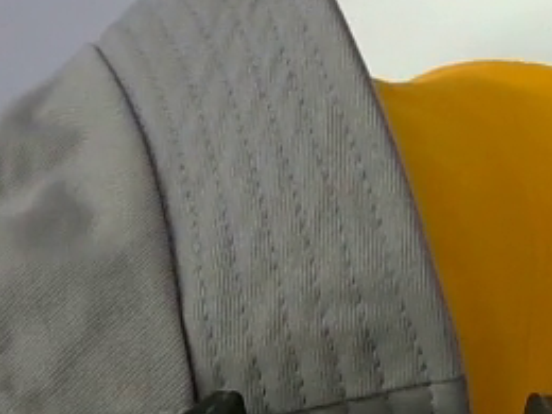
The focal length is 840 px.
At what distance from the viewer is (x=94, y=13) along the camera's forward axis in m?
0.752

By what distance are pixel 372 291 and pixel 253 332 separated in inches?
0.87

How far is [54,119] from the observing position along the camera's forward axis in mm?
189

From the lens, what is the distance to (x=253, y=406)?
14.5 cm

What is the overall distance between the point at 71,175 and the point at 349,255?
6.3cm

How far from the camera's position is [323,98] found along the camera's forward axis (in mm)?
158

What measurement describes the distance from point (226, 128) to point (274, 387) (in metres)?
0.051

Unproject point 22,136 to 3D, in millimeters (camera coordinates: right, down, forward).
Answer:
(-54, -15, 190)

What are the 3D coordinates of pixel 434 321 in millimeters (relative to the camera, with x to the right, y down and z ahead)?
(27, 19, 139)

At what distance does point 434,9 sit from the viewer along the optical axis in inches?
21.85

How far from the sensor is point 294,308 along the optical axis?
0.481ft

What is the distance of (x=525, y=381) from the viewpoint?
16.9cm

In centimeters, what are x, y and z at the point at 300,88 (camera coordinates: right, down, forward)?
(0.5, -2.2, 16.1)

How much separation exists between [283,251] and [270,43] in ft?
0.145

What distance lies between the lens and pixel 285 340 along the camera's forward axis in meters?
0.146

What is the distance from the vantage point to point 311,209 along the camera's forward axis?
0.495 feet

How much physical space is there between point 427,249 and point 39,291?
0.240 feet
